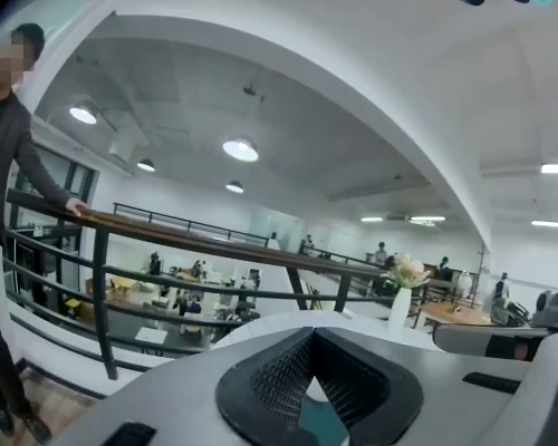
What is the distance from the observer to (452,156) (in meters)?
1.477

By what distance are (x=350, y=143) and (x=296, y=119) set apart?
1154mm

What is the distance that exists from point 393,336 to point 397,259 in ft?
1.134

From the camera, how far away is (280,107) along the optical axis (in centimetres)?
271.5

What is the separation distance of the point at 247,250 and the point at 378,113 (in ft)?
4.285

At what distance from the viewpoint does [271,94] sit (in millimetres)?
2468

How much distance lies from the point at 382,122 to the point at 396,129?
14.2 cm

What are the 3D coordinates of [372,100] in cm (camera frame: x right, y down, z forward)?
(60.9, -89.3, 96.2)

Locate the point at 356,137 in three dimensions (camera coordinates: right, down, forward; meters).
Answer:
(1.388, -1.654, 2.836)

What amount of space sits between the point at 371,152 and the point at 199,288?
367.7 centimetres

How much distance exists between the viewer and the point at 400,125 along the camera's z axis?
1048 millimetres

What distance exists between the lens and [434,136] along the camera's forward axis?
1304 mm

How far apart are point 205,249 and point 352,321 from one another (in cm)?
72.8

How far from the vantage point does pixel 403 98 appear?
114.5 centimetres

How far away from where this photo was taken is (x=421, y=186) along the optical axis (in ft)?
10.793

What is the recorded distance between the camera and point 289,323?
53.8cm

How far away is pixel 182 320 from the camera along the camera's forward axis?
2.286 ft

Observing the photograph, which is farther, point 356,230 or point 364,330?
point 356,230

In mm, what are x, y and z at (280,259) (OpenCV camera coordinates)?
(6, 177, 815)
